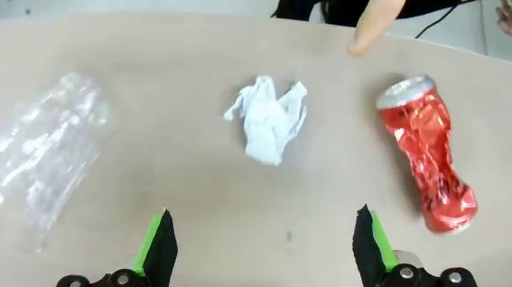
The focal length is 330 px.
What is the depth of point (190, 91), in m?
0.245
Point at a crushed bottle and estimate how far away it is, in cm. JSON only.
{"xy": [29, 152], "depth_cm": 23.2}
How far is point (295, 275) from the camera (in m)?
0.257
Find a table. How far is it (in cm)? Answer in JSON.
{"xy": [178, 39], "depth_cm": 24.3}
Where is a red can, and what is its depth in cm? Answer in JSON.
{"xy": [426, 156], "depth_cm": 22.6}
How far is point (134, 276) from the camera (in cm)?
9.7
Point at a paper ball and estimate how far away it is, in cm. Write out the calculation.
Pixel: (266, 122)
Edge pixels: (238, 97), (298, 133)
Span in pixels = √((298 − 238)² + (133 − 97)²) = 70 px
Real span ≈ 5.1 cm
Depth = focal length × real span ÷ span in pixels = 330 × 5.1 ÷ 70 = 24.0 cm
